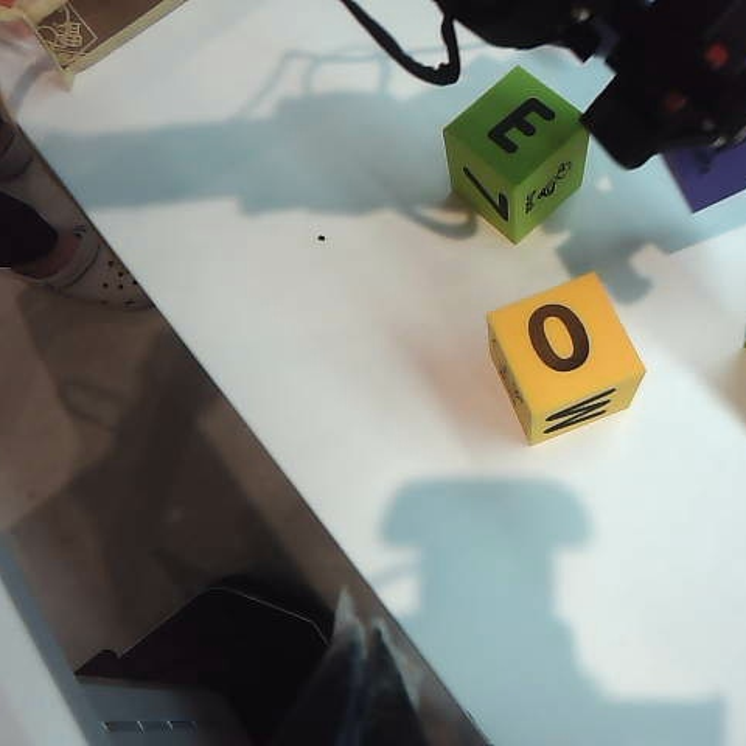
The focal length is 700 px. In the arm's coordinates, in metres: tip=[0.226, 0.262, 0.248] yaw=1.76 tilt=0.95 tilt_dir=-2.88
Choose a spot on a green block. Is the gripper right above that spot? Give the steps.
Green block: pixel (516, 146)
Where the gripper would land: (464, 662)
Error right in the image ~ 0.027 m
Error up in the image ~ 0.219 m
Image right, in the arm's axes = (cos(yaw), sin(yaw)) = (cos(1.76), sin(1.76)) = (-0.188, 0.982)
Image up, in the arm's axes = (-sin(yaw), cos(yaw)) = (-0.982, -0.188)
Move = error right * image right + error up * image up = 0.027 * (-0.188, 0.982) + 0.219 * (-0.982, -0.188) = (-0.220, -0.015) m
Target = tip + move = (0.226, 0.262) + (-0.220, -0.015) = (0.006, 0.247) m
Length of the move = sqrt((-0.220)**2 + (-0.015)**2) = 0.221 m
Lined up (within 0.02 m)? 0.221 >= 0.02, so no
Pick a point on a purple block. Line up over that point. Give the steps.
Purple block: pixel (709, 174)
Where the gripper would land: (464, 662)
Error right in the image ~ 0.101 m
Error up in the image ~ 0.179 m
Image right, in the arm's axes = (cos(yaw), sin(yaw)) = (cos(1.76), sin(1.76)) = (-0.188, 0.982)
Image up, in the arm's axes = (-sin(yaw), cos(yaw)) = (-0.982, -0.188)
Move = error right * image right + error up * image up = 0.101 * (-0.188, 0.982) + 0.179 * (-0.982, -0.188) = (-0.195, 0.066) m
Target = tip + move = (0.226, 0.262) + (-0.195, 0.066) = (0.031, 0.328) m
Length of the move = sqrt((-0.195)**2 + 0.066**2) = 0.206 m
Lined up already (within 0.02 m)? 0.206 >= 0.02, so no
